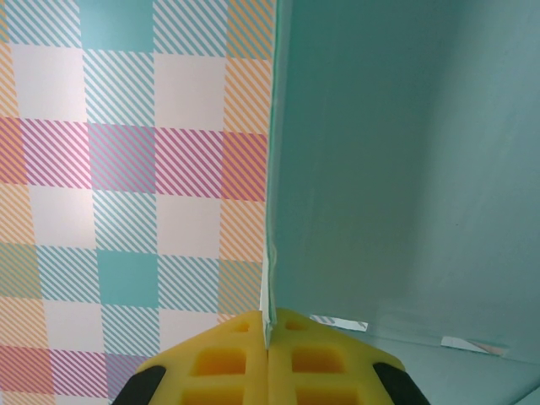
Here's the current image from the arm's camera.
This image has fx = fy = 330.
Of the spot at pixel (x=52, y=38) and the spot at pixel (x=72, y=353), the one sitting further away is the spot at pixel (x=72, y=353).
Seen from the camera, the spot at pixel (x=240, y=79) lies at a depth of 15.8 inches.
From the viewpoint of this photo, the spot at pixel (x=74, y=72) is 16.0 inches away.
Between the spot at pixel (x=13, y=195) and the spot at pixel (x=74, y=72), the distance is 7.5 inches.
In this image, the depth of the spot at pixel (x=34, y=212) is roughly 17.9 inches.
